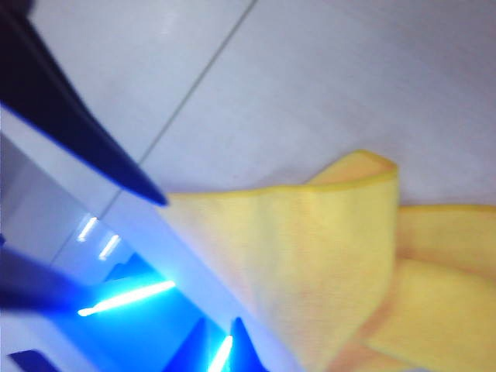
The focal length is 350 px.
Input: What's the distance from my viewpoint to the yellow rag at (367,284)?
1. 1115 mm 2. 515 mm 3. 238 mm 4. 110 mm
Output: 3
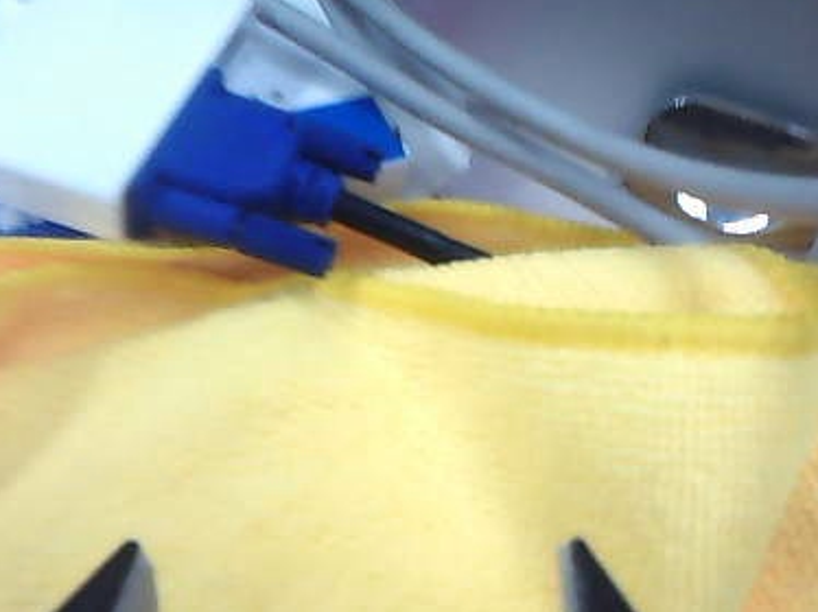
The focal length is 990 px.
Input: What's the distance from my viewpoint to the yellow rag at (353,462)?
1. 218 mm 2. 155 mm
Output: 2
